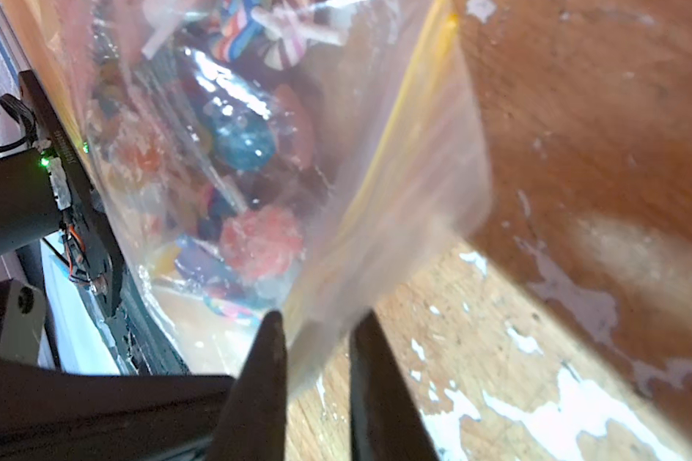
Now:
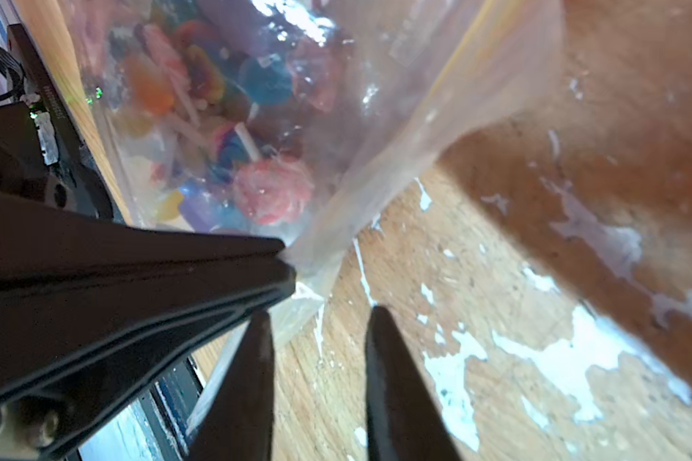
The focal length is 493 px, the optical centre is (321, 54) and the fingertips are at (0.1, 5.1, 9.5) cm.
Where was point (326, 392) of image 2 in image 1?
[332, 444]
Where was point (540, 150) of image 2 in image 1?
[511, 210]
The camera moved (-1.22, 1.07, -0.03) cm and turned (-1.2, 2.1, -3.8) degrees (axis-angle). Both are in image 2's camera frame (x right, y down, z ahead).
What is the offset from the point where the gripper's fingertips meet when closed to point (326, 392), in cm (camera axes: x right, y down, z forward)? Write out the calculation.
In image 1: (332, 444)
Lens distortion: small
Corrected for the turn = (332, 444) rotated by (1.2, -2.1, 3.8) degrees = (289, 427)
Shift in x = 289 - 326 = -37 px
Pixels from centre = 289 - 321 = -32 px
Depth = (focal length * move right - pixels from centre * move ahead) / shift = (493 * (-1.22) - (-32) * (-0.03)) / (-37) = (-601.46 - 0.96) / (-37) = -602.42 / (-37) = 16.3 cm
Right of the camera ≈ 0.2 cm
Down from the camera ≈ 10.4 cm
From the fingertips = (right, down, depth) - fingertips = (0.2, 10.4, 16.3) - (0.1, 5.1, 9.5) = (0.1, 5.3, 6.8) cm
Between the fingers? no
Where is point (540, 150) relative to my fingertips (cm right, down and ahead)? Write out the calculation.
In image 1: (511, 210)
Lens distortion: small
Corrected for the turn = (511, 210) rotated by (1.2, -2.1, 3.8) degrees = (479, 208)
Shift in x = 479 - 540 = -61 px
Pixels from centre = 479 - 321 = 158 px
Depth = (focal length * move right - pixels from centre * move ahead) / shift = (493 * (-1.22) - 158 * (-0.03)) / (-61) = (-601.46 - (-4.74)) / (-61) = -596.72 / (-61) = 9.8 cm
Right of the camera = (x - centre x) * depth / focal length = (540 - 321) * 9.8 / 493 = 4.4 cm
Down from the camera = (y - centre y) * depth / focal length = (150 - 54) * 9.8 / 493 = 1.9 cm
From the fingertips = (right, down, depth) - fingertips = (4.4, 1.9, 9.8) - (0.1, 5.1, 9.5) = (4.3, -3.2, 0.3) cm
Between the fingers? no
